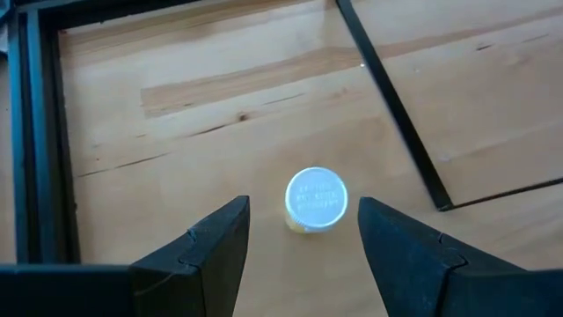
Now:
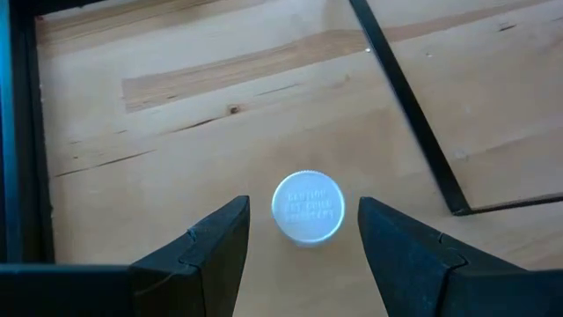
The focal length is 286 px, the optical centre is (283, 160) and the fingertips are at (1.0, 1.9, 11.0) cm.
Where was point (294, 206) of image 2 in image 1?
[305, 197]
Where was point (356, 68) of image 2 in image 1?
[352, 81]
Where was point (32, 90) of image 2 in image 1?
[57, 97]
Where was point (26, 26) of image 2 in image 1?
[52, 39]
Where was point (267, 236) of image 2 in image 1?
[272, 229]
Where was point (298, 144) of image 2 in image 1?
[300, 148]
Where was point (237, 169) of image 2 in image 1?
[245, 170]
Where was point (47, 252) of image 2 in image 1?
[73, 245]
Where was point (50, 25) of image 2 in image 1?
[73, 38]
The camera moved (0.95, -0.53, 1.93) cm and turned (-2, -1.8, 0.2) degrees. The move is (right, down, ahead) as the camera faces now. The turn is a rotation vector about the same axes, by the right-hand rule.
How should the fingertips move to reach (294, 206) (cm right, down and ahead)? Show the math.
Match in image 1: (305, 197)
Lens distortion: small
Without the rotation = (305, 197) rotated by (2, 1.8, -0.2) degrees = (314, 187)
Disparity in x = 314 - 294 = 20 px
Pixels from centre = 314 - 283 = 31 px
Depth = (focal length × move right - pixels from centre × move ahead) / disparity = (286 × 0.95 - 31 × 1.93) / 20 = (271.7 - 59.83) / 20 = 211.87 / 20 = 10.6 cm
Right of the camera = (x - centre x) × depth / focal length = (294 - 283) × 10.6 / 286 = 0.4 cm
Down from the camera = (y - centre y) × depth / focal length = (206 - 160) × 10.6 / 286 = 1.7 cm
Offset = (right, down, depth) - fingertips = (0.4, 1.7, 10.6) - (1.0, 1.9, 11.0) = (-0.6, -0.2, -0.4) cm
Would closing now pinch that exact spot? yes
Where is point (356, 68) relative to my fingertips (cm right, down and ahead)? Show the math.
Match in image 1: (352, 81)
Lens distortion: small
Without the rotation = (352, 81) rotated by (2, 1.8, -0.2) degrees = (362, 69)
Disparity in x = 362 - 356 = 6 px, too small to triangulate
Estimated depth ≈ 19.3 cm
Right of the camera = (x - centre x) × depth / focal length = (356 - 283) × 19.3 / 286 = 4.9 cm
Down from the camera = (y - centre y) × depth / focal length = (68 - 160) × 19.3 / 286 = -6.2 cm
Offset = (right, down, depth) - fingertips = (4.9, -6.2, 19.3) - (1.0, 1.9, 11.0) = (3.9, -8.1, 8.3) cm
Would closing now pinch that exact spot? no
